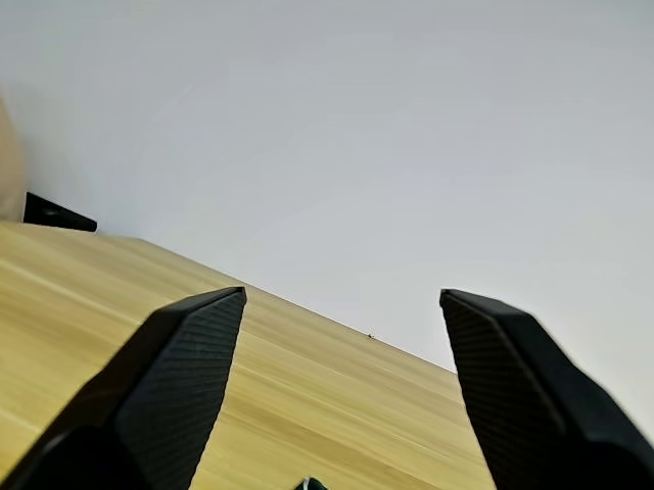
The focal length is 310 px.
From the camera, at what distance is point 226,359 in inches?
3.51

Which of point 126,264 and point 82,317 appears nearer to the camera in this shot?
point 82,317

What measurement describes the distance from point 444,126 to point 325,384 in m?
0.516

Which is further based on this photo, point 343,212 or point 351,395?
point 343,212

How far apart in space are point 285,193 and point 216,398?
1.955 feet

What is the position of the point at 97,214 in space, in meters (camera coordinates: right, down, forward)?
(-0.520, -0.112, 0.687)

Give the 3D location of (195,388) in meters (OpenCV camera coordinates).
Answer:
(-0.031, 0.028, 0.071)

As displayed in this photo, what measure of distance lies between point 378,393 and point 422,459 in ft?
0.406

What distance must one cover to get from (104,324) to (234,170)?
0.402 metres

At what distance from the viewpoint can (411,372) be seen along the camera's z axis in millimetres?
608

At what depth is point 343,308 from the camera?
2.192ft

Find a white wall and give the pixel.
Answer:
(409, 123)

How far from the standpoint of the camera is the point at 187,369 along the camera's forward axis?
6.7 cm

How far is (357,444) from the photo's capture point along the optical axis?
331 millimetres

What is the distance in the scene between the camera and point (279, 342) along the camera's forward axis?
501mm

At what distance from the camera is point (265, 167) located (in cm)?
64.1

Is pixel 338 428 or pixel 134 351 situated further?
pixel 338 428

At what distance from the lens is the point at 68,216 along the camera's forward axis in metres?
0.667
